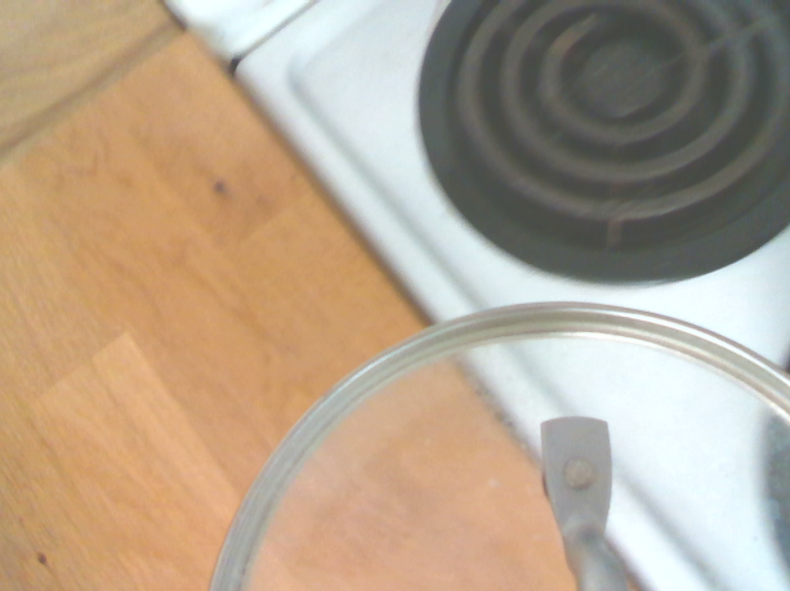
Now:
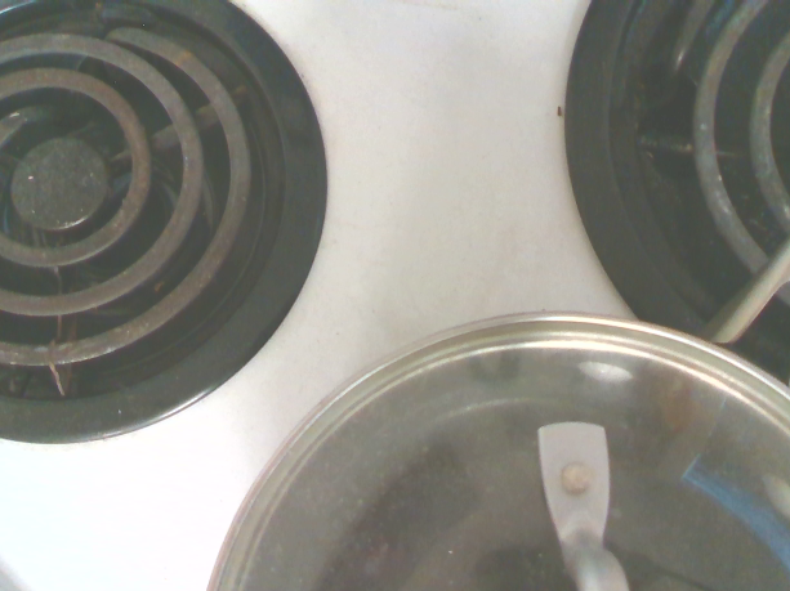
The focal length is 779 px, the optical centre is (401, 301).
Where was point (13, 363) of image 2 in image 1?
[578, 215]
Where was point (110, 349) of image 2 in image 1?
[666, 210]
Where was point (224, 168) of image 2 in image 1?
[767, 75]
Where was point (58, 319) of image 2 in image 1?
[618, 184]
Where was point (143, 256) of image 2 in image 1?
[695, 140]
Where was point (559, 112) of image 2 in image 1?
out of view
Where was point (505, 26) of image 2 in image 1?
out of view
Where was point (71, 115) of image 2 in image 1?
[633, 25]
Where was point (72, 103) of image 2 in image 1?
[634, 16]
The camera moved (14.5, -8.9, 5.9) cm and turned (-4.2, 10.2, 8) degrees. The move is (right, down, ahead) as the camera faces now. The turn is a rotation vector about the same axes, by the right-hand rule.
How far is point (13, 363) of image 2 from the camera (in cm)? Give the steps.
In image 1: (578, 215)
Lens distortion: small
Corrected for the turn = (578, 215) rotated by (4.2, -10.2, -8) degrees = (421, 145)
Disparity in x = 421 - 13 = 408 px
Pixels from centre = 421 - 401 = 20 px
Depth = (focal length · move right - pixels from centre · move ahead) / disparity = (779 · 14.5 - 20 · 5.9) / 408 = (11295.5 - 118) / 408 = 11177.5 / 408 = 27.4 cm
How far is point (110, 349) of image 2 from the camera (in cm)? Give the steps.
In image 1: (666, 210)
Lens distortion: small
Corrected for the turn = (666, 210) rotated by (4.2, -10.2, -8) degrees = (503, 131)
Disparity in x = 503 - 110 = 393 px
Pixels from centre = 503 - 401 = 102 px
Depth = (focal length · move right - pixels from centre · move ahead) / disparity = (779 · 14.5 - 102 · 5.9) / 393 = (11295.5 - 601.8) / 393 = 10693.7 / 393 = 27.2 cm
